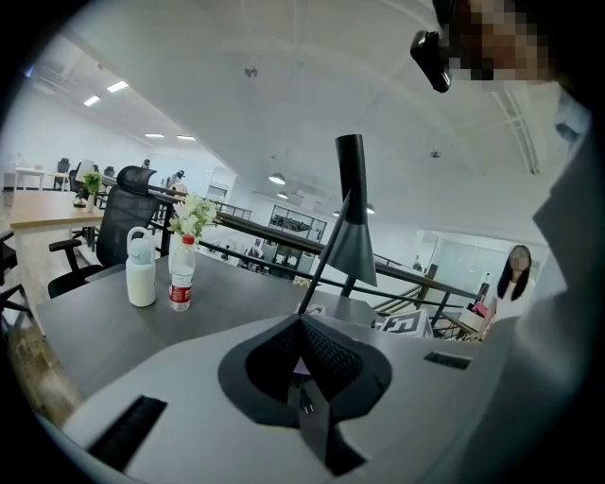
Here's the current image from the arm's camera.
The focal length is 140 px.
I'd like the distance from the camera to the lamp @ <355, 227>.
248 mm

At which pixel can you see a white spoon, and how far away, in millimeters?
Not visible

From where this photo was taken, how far away is point <309, 120>?
2588 mm

